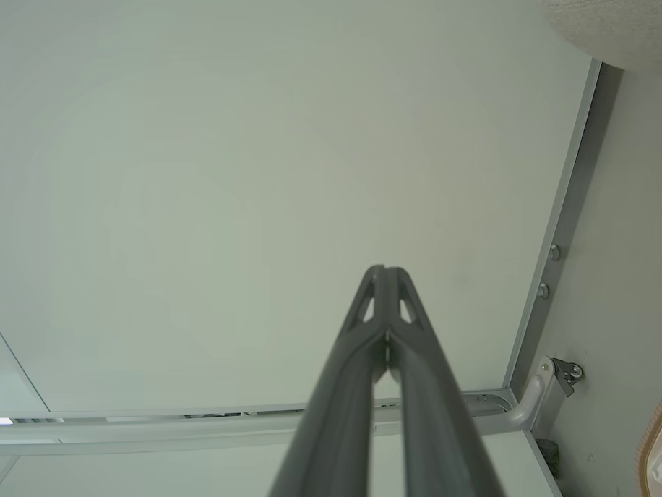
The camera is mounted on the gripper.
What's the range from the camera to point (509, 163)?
About 24.4 in.
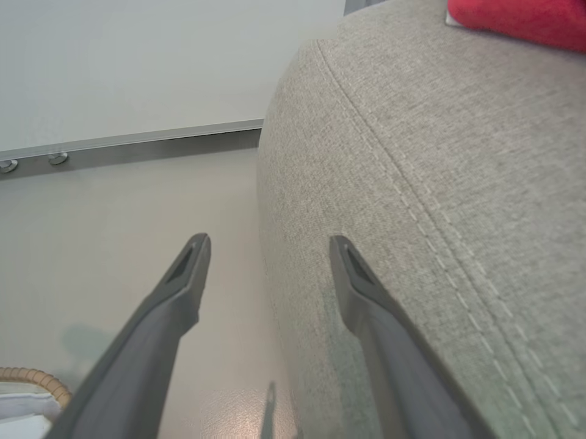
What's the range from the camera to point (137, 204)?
About 20.2 in.
